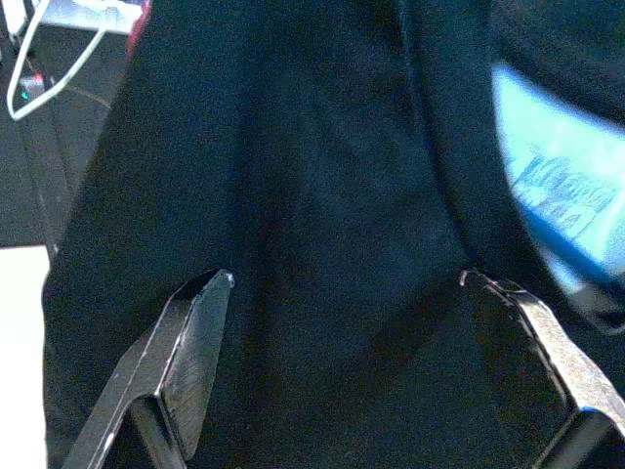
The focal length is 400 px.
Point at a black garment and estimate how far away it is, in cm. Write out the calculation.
Position in the image: (300, 147)
Endpoints: (65, 234), (524, 234)
Apparent size = 524 - 65 = 459 px
Physical size ≈ 11.7 cm
Distance from the camera = focal length · physical size / apparent size = 400 · 11.7 / 459 = 10.2 cm
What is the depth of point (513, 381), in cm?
7.8
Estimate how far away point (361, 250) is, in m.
0.11
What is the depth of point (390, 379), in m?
0.11
